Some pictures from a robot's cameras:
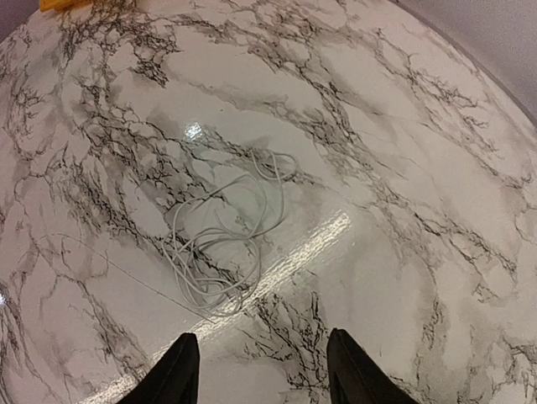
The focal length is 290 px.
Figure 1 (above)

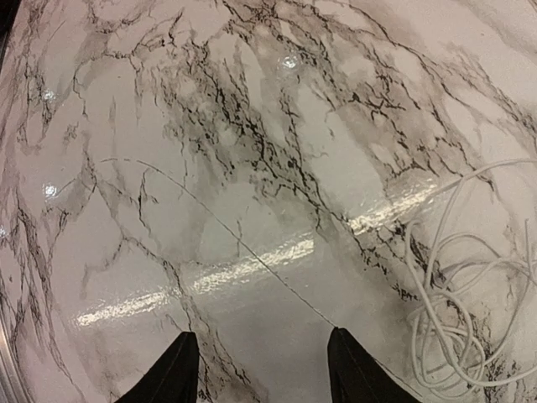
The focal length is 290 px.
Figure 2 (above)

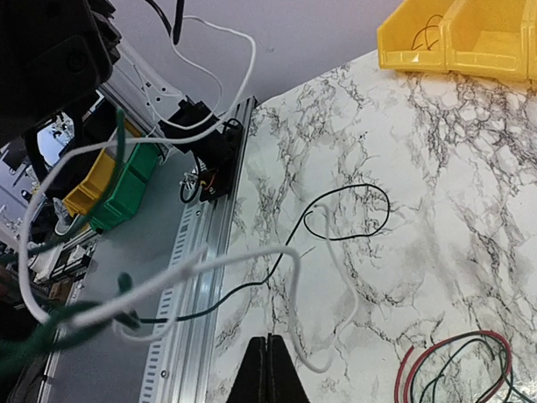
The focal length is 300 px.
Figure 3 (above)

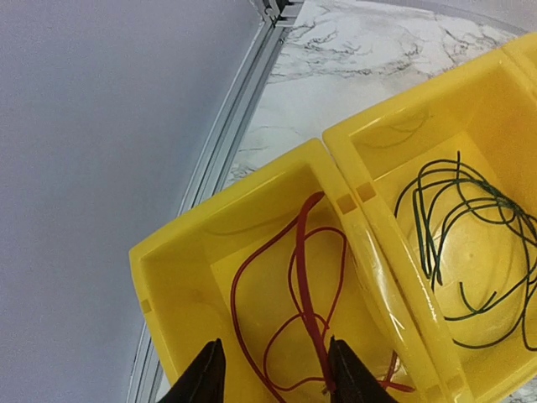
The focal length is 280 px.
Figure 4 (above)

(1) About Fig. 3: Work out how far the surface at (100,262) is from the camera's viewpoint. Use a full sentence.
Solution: The picture puts the surface at (100,262) at a depth of 655 mm.
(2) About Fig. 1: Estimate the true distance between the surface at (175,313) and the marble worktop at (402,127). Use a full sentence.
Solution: The distance separating the surface at (175,313) and the marble worktop at (402,127) is roughly 261 mm.
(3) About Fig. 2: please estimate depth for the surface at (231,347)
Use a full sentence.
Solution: The camera is separated from the surface at (231,347) by 122 mm.
